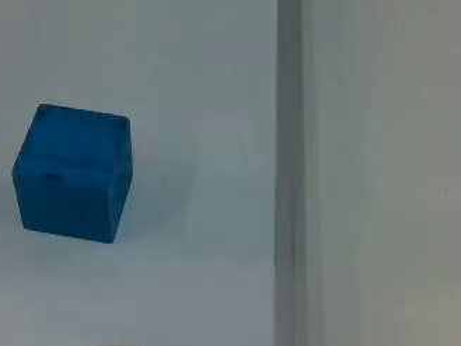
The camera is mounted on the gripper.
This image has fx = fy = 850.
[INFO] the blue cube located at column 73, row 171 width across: 2.5in.
